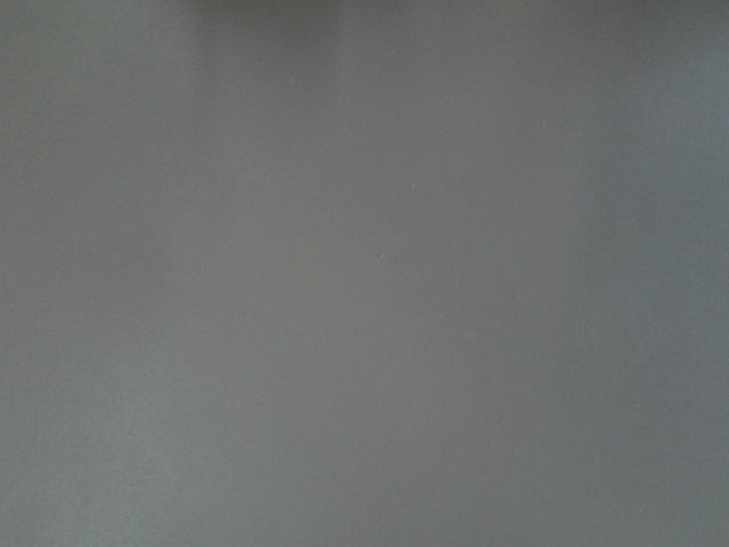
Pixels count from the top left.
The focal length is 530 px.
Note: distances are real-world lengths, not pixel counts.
distance from the spot at pixel (48, 317) to the spot at pixel (263, 250) = 15.3 cm
camera-to-spot at pixel (550, 221) distance = 32.1 cm
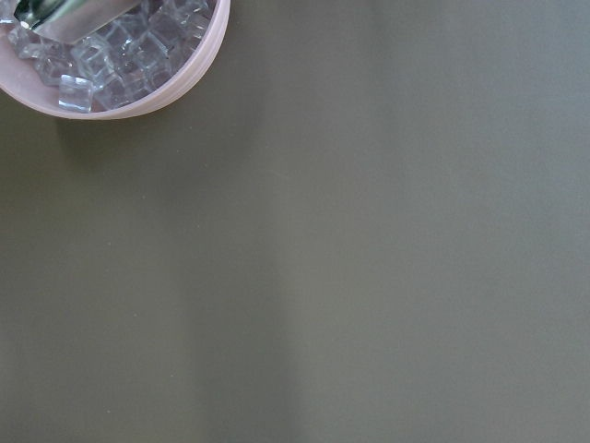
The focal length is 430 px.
distance from the spot at pixel (215, 132) to the spot at pixel (39, 271) = 21.2 cm
camera-to-spot at pixel (311, 209) distance = 36.5 cm
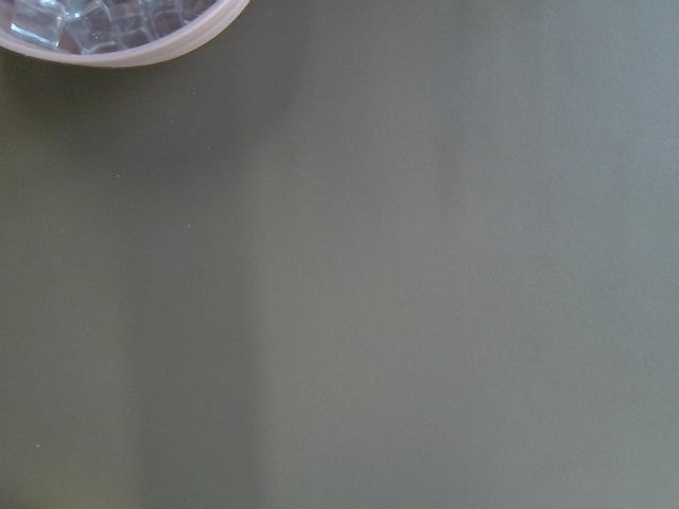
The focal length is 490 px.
distance from the spot at pixel (121, 187) to the spot at pixel (59, 287) = 8.2 cm
camera-to-spot at pixel (121, 187) distance = 32.7 cm
